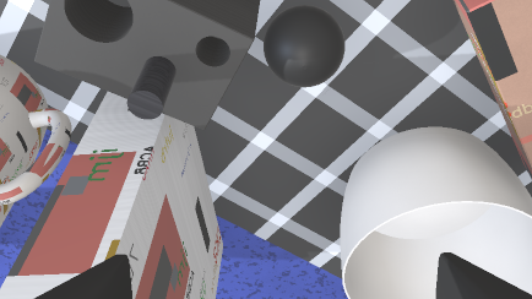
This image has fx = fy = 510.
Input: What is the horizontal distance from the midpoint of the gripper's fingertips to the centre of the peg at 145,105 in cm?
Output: 7
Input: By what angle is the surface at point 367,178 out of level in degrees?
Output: 83
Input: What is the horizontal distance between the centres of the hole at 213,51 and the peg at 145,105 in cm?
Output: 3
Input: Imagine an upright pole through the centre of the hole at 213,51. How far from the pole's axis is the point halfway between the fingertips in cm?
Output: 4
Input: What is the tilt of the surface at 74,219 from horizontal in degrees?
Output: 90
